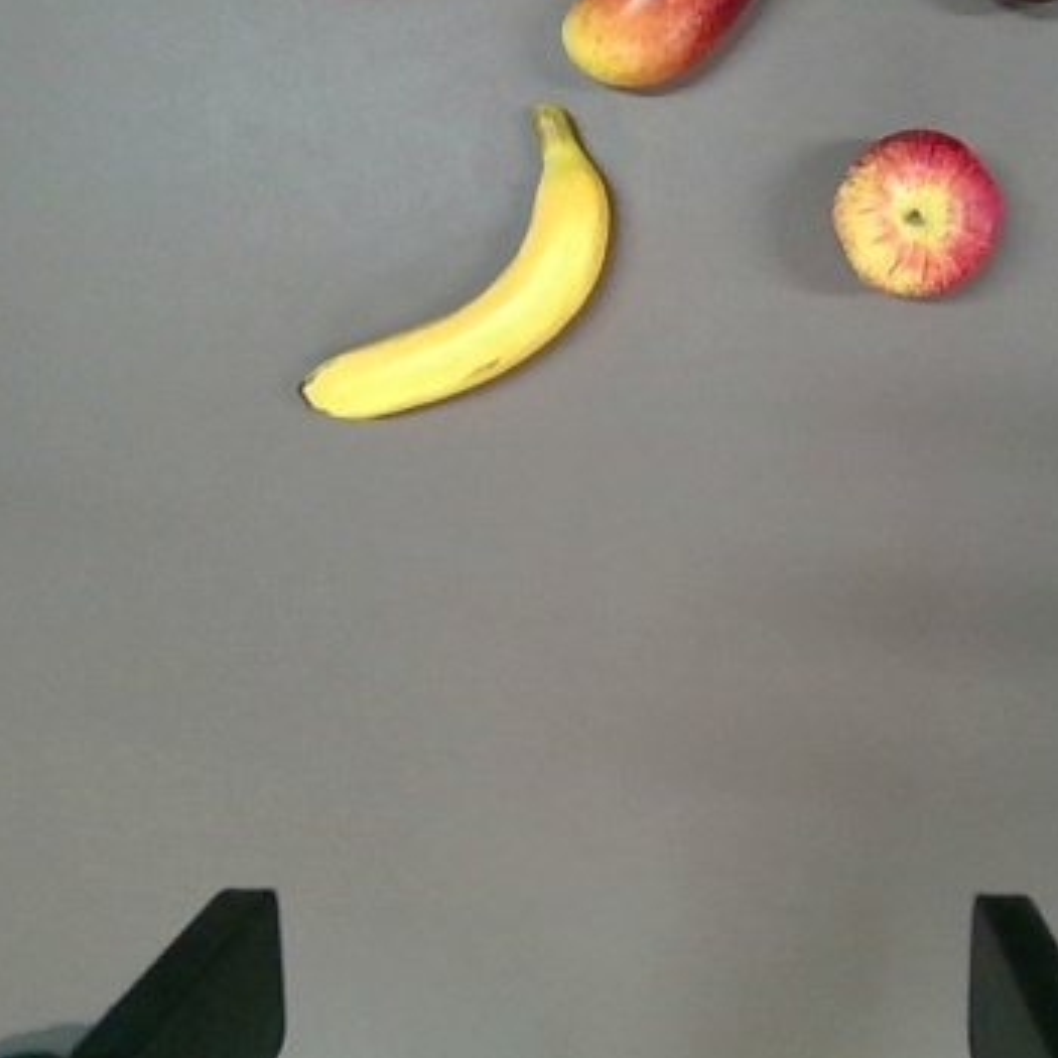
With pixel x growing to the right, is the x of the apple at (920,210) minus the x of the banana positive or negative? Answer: positive
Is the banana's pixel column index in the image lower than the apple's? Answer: yes
